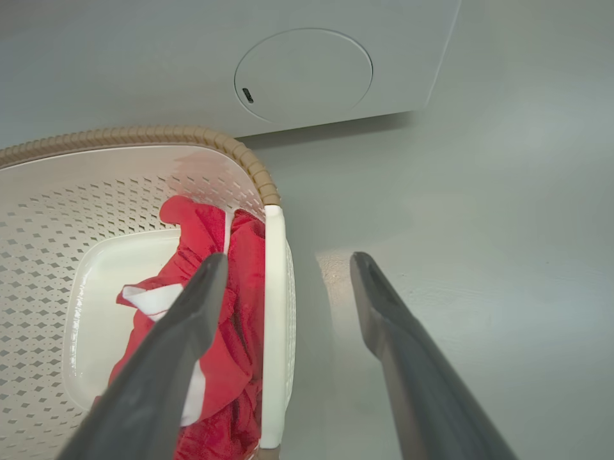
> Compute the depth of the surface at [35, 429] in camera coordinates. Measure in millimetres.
227 millimetres
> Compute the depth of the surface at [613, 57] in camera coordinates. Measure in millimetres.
317 millimetres
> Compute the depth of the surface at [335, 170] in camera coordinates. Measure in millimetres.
323 millimetres
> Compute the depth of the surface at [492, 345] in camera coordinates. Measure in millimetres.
248 millimetres
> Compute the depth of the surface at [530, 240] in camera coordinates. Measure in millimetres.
277 millimetres
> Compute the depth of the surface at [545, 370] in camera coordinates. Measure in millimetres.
236 millimetres
